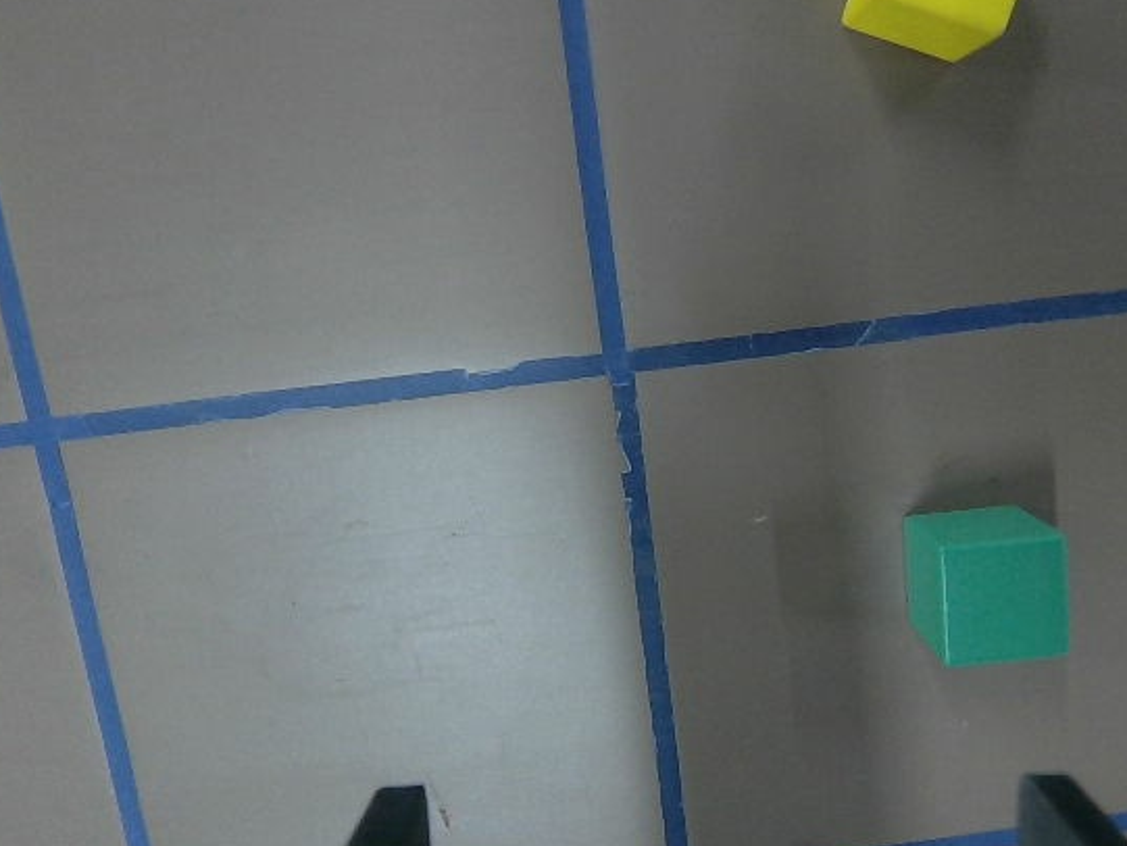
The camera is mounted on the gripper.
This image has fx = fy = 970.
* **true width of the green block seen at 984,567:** 0.066 m
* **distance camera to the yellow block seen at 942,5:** 0.331 m
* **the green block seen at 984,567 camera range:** 0.368 m
